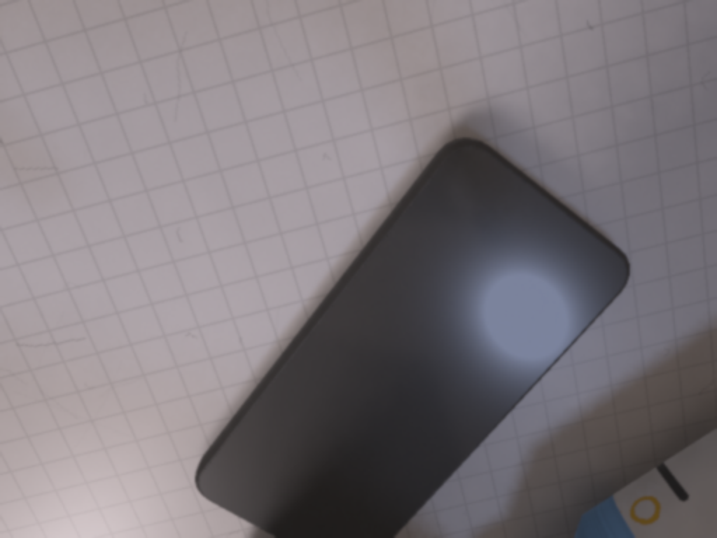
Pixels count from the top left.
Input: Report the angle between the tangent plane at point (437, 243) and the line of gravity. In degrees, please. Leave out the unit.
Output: 90
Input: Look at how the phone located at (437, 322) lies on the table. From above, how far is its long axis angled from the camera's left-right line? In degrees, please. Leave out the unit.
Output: 53
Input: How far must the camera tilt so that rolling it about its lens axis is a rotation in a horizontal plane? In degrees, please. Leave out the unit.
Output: 20
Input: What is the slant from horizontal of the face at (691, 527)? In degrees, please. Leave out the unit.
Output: 70
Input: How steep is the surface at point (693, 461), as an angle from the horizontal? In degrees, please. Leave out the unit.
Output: 75
